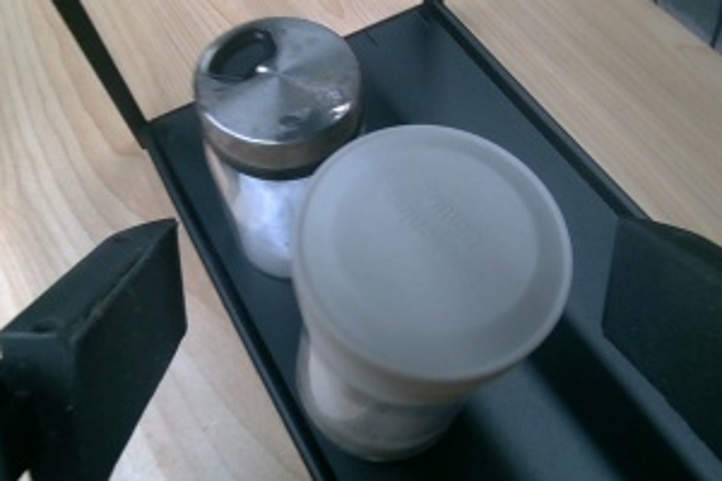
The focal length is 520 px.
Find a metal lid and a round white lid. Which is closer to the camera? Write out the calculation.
Metal lid: at (277, 78), depth: about 16.2 cm
Round white lid: at (434, 244), depth: about 10.2 cm
Depths: 10.2 < 16.2
Answer: round white lid
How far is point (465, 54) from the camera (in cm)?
31.0
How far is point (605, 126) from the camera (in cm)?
29.7
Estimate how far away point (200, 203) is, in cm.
26.1
